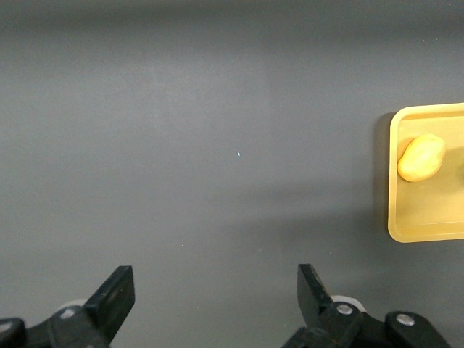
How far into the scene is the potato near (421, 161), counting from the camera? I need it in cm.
49.5
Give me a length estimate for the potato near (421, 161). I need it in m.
0.090
